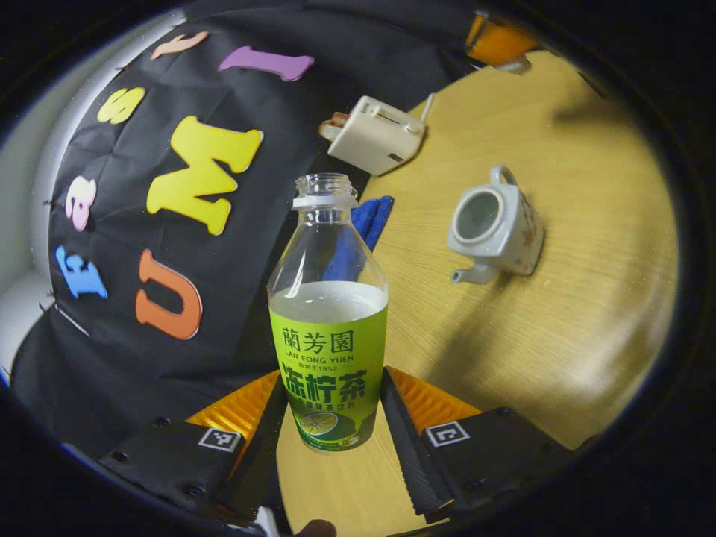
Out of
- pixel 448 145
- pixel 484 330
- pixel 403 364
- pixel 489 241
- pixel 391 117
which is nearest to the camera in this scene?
pixel 489 241

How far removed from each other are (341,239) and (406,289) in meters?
0.209

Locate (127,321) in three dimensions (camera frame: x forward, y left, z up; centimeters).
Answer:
(56.3, 86.4, -22.6)

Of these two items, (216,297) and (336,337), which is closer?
(336,337)

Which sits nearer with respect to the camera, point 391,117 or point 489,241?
point 489,241

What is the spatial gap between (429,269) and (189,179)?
712mm

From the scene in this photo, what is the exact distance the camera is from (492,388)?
0.130 metres

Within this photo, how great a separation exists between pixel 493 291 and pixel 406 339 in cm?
11.9

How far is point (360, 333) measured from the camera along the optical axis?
103 millimetres

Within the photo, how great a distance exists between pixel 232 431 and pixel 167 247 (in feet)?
2.535

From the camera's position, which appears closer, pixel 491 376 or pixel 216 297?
pixel 491 376

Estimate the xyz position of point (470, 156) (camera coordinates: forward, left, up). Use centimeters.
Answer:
(27.5, -16.3, 17.6)

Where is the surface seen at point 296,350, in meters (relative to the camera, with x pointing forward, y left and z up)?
(0.100, 0.027, -0.043)

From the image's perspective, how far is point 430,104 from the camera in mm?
494

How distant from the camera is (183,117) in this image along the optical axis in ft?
1.549

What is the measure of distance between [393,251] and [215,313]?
0.614 meters

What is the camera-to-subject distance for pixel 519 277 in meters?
0.158

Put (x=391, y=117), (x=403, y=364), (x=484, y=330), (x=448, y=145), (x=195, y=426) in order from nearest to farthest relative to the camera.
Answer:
(x=195, y=426) < (x=484, y=330) < (x=403, y=364) < (x=448, y=145) < (x=391, y=117)

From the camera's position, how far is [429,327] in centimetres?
22.8

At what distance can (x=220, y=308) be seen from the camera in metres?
0.656

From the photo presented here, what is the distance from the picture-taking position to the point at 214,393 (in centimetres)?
70.0

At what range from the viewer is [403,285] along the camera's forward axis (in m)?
0.313

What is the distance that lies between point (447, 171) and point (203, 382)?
1065 millimetres
